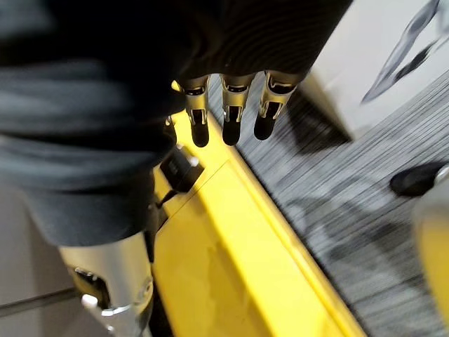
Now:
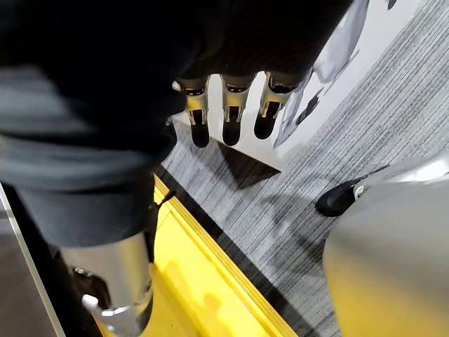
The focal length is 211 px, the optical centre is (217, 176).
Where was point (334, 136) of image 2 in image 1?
[432, 107]
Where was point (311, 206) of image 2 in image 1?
[381, 182]
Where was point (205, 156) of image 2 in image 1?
hidden
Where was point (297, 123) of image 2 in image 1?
[396, 78]
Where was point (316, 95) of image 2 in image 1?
[426, 49]
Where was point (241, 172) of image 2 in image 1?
[306, 136]
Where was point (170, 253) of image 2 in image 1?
[224, 198]
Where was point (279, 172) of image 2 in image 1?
[352, 140]
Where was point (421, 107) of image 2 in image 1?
out of view
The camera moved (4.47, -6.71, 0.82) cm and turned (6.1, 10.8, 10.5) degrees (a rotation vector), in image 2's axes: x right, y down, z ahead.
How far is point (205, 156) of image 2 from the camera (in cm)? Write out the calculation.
Same point in image 1: hidden, so can't triangulate
Depth by eye: about 69.7 cm
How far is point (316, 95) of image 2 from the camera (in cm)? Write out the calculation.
Same point in image 1: (426, 49)
Lens distortion: too large to triangulate
Depth by eye: about 38.5 cm
